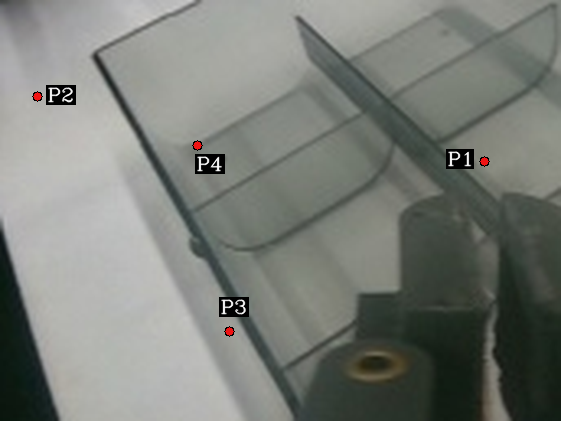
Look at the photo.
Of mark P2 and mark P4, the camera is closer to mark P4.
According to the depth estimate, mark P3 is 19 centimeters from the camera.
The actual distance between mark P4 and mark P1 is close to 10 centimeters.
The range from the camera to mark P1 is 20 centimeters.
